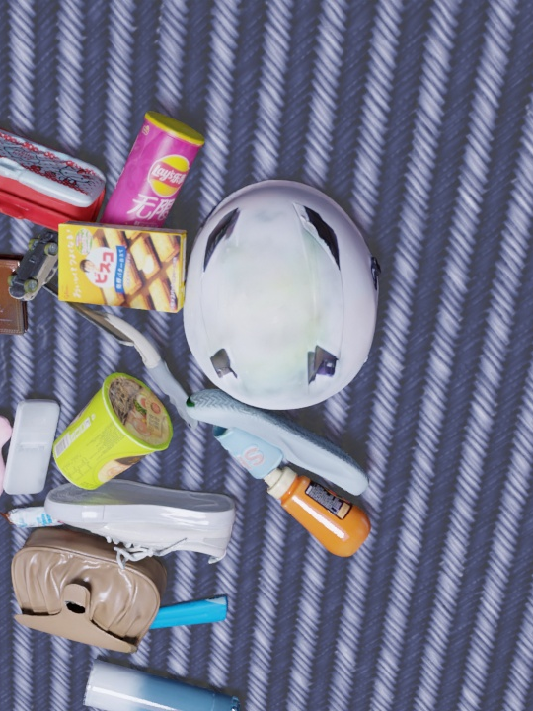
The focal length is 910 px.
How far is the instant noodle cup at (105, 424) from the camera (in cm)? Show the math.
Edge pixels: (152, 389), (74, 484)
Real size across the line of sight ≈ 15.2 cm
Size in pixels = √((152 − 74)² + (484 − 389)²) = 123 px
Distance from the camera = focal length × real size / size in pixels = 910 × 15.2 / 123 = 112.5 cm
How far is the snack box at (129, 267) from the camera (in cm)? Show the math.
Edge pixels: (58, 262), (184, 272)
Real size across the line of sight ≈ 13.9 cm
Size in pixels = √((184 − 58)² + (272 − 262)²) = 126 px
Distance from the camera = focal length × real size / size in pixels = 910 × 13.9 / 126 = 100.4 cm
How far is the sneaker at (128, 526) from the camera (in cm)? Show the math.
Edge pixels: (44, 506), (232, 534)
Real size across the line of sight ≈ 24.3 cm
Size in pixels = √((232 − 44)² + (534 − 506)²) = 190 px
Distance from the camera = focal length × real size / size in pixels = 910 × 24.3 / 190 = 116.4 cm
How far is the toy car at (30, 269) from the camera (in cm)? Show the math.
Edge pixels: (56, 232), (19, 300)
Real size across the line of sight ≈ 9.1 cm
Size in pixels = √((56 − 19)² + (300 − 232)²) = 77 px
Distance from the camera = focal length × real size / size in pixels = 910 × 9.1 / 77 = 107.5 cm
